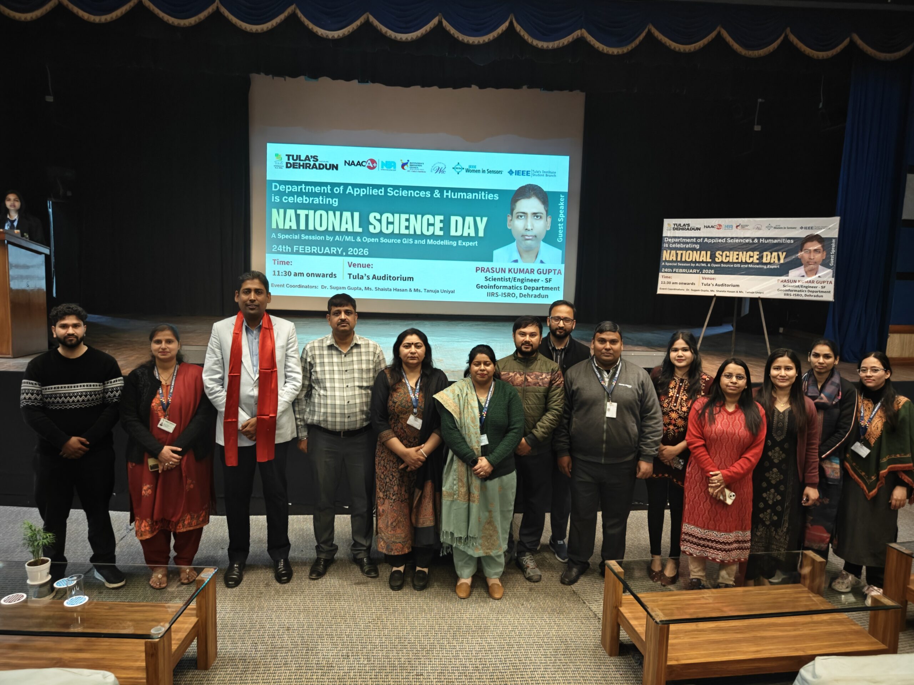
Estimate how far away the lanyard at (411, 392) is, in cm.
377.1
